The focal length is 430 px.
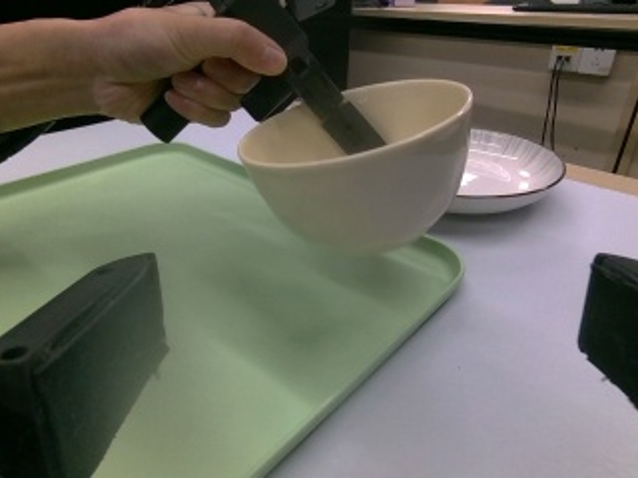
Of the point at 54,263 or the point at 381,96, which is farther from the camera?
the point at 54,263

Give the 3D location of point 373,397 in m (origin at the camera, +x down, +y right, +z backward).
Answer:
(0.075, 0.026, -0.205)

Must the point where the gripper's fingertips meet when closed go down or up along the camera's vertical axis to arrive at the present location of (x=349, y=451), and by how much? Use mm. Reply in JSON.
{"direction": "down", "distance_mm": 84}

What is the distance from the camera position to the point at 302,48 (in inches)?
9.42

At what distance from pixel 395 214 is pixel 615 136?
4.874 ft

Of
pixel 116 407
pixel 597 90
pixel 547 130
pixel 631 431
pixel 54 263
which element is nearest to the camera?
pixel 116 407

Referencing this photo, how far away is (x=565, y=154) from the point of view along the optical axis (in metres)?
1.442

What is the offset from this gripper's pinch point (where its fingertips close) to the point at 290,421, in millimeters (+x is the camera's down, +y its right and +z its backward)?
(75, -25, -82)

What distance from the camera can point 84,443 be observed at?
0.065 m

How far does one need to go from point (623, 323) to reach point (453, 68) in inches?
66.47

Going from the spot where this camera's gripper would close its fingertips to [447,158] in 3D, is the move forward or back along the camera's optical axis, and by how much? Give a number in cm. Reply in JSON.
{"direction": "forward", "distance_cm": 7.7}

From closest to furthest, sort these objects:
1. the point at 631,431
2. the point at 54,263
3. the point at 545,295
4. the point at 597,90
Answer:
the point at 631,431
the point at 545,295
the point at 54,263
the point at 597,90

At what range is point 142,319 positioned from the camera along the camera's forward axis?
79mm

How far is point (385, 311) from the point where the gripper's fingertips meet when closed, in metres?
0.147

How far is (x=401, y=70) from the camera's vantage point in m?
1.724

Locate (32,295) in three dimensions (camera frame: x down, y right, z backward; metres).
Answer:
(0.036, -0.178, -0.274)

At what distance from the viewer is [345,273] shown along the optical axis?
0.284 meters

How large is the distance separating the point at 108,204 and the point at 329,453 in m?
0.297

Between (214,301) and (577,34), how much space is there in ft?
4.334

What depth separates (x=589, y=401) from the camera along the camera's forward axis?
0.198 metres

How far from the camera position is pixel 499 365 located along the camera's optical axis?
21.9 centimetres

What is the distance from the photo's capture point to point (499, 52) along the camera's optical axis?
4.752 ft

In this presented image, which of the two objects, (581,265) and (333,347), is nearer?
(333,347)

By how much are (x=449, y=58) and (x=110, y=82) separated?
1.554 meters

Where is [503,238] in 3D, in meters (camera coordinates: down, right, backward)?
(-0.001, 0.140, -0.323)

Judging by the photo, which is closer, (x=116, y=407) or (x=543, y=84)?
(x=116, y=407)

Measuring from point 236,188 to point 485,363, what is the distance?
0.871 feet
